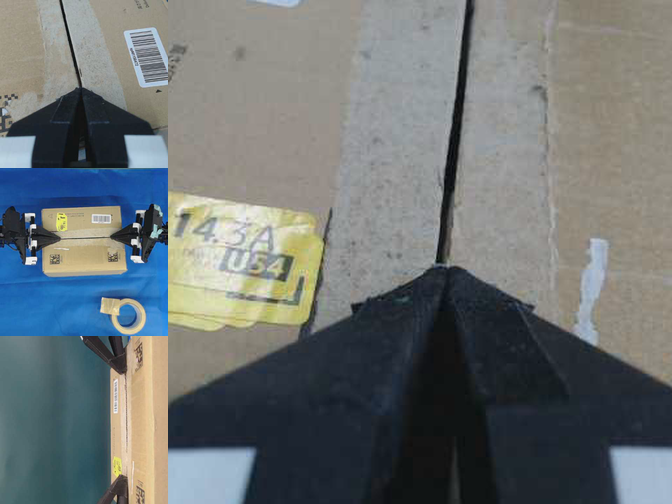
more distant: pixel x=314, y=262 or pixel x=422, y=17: pixel x=422, y=17
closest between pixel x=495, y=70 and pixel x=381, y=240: pixel x=381, y=240
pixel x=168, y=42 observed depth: 25 centimetres
